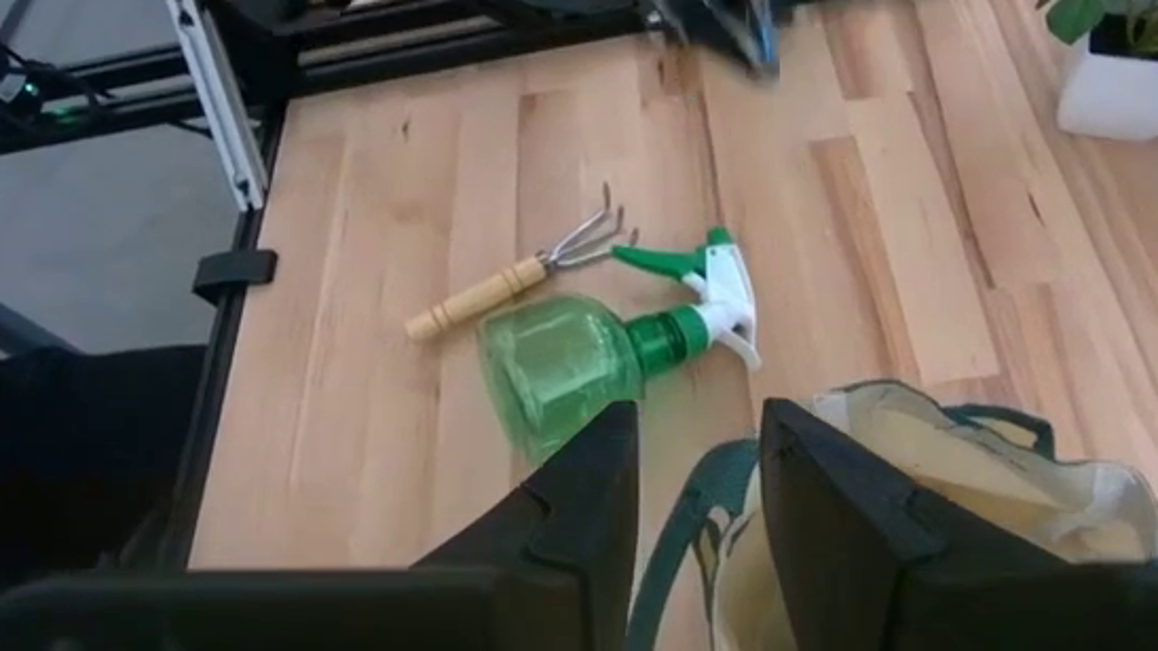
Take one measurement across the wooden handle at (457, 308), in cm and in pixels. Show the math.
Real size ≈ 9.1 cm
Endpoints: (409, 333), (543, 266)
Size in the image = √((543 − 409)² + (333 − 266)²) = 150 px
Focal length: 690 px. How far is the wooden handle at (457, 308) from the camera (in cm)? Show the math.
Distance from the camera = focal length × real size ÷ size in the image = 690 × 9.1 ÷ 150 = 41.9 cm
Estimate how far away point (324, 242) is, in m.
0.49
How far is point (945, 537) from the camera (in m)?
0.06
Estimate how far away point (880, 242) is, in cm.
41.4
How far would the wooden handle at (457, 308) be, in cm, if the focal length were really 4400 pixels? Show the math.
Distance from the camera = focal length × real size ÷ size in the image = 4400 × 9.1 ÷ 150 = 266.9 cm
